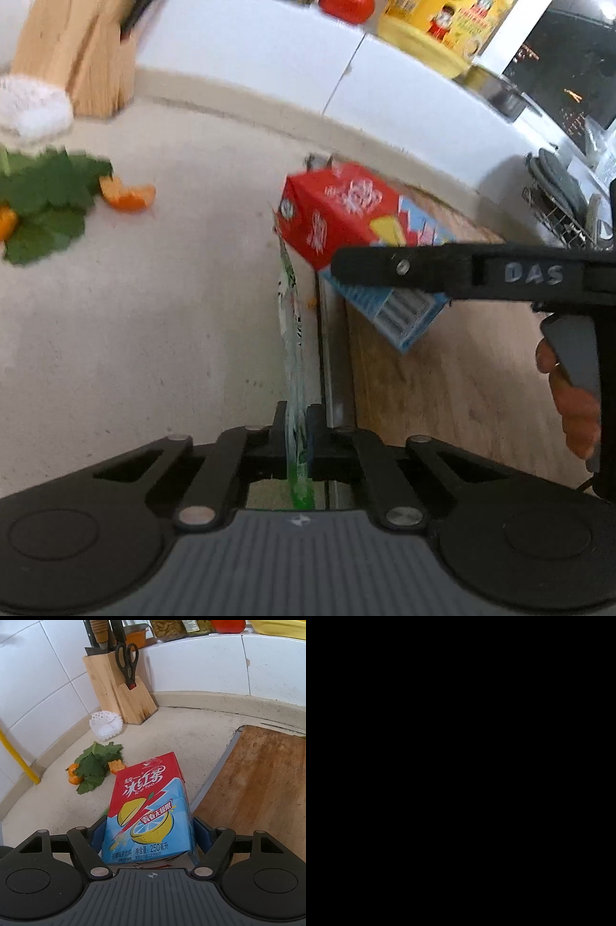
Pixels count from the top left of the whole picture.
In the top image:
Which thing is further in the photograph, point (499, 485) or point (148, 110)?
point (148, 110)

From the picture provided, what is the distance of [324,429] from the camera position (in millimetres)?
106

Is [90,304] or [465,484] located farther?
[90,304]

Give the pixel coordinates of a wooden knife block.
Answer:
(79, 57)

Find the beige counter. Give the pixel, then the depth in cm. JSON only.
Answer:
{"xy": [108, 356], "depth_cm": 16.3}

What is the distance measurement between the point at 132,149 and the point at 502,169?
499mm

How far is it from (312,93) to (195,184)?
0.224 m

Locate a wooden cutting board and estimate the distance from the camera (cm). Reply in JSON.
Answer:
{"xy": [464, 388], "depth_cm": 22.4}

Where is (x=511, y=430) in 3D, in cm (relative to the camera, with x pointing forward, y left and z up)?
(21.9, -15.3, -8.9)

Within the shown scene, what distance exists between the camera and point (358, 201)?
182 millimetres

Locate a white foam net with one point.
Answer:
(35, 107)

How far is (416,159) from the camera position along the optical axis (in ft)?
1.486

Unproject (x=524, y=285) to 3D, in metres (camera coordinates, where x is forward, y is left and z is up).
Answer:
(0.099, -0.070, 0.008)

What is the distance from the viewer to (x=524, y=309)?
344 mm

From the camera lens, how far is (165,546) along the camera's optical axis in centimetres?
4.6

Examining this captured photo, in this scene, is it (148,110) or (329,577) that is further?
(148,110)

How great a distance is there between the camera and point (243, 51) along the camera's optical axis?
34.1cm

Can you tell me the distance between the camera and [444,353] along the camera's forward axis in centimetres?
23.8

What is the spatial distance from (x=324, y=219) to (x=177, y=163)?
0.197 metres

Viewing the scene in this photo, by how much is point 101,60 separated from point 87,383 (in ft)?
1.048

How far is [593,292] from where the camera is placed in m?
0.090

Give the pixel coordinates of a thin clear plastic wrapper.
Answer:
[293, 332]
